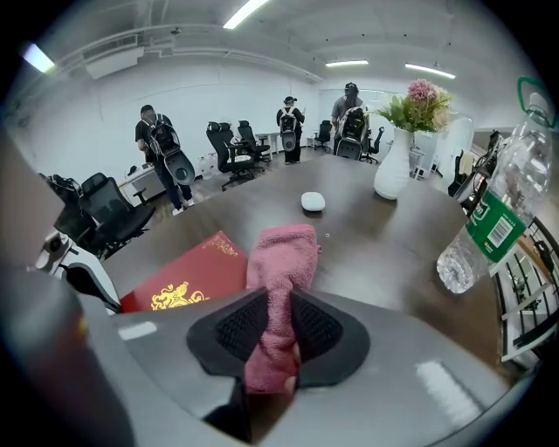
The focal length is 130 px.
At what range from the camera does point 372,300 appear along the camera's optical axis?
143 mm

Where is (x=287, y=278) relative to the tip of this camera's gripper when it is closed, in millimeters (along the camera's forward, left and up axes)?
(3, -14, 6)

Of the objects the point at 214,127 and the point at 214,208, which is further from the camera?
the point at 214,127

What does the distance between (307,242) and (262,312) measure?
0.244 feet

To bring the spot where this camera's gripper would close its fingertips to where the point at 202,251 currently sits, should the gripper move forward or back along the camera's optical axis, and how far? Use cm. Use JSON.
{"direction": "forward", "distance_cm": 5.9}

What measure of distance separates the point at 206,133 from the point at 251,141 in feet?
3.15

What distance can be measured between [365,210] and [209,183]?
9.359 ft

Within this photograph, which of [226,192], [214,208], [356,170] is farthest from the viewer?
[356,170]

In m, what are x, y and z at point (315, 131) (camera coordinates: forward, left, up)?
(4.371, -1.379, 3.588)

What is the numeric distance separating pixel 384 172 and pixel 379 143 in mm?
4483

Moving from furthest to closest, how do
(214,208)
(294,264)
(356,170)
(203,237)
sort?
(356,170) → (214,208) → (203,237) → (294,264)

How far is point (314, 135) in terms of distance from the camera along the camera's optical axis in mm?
4409

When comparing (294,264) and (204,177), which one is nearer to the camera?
(294,264)

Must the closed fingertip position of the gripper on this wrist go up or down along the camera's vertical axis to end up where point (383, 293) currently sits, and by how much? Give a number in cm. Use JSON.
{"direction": "down", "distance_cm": 4.7}

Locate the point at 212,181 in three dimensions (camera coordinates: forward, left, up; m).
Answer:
(2.558, 1.438, 0.921)

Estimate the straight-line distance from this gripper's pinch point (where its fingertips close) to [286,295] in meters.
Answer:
0.01

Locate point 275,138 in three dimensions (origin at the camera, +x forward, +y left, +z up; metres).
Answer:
(3.517, 0.133, 2.564)

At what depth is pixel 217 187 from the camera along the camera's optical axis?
2283 millimetres

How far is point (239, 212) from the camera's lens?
1.040 feet

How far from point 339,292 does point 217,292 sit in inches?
6.05

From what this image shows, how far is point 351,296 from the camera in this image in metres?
0.15

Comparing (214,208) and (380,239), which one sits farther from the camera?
(214,208)

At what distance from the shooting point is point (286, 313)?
0.10m

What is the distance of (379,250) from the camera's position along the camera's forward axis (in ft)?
0.67

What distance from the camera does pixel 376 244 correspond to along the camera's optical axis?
215 mm

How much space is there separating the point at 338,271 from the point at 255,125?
155.19 inches

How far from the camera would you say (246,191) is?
0.40 m
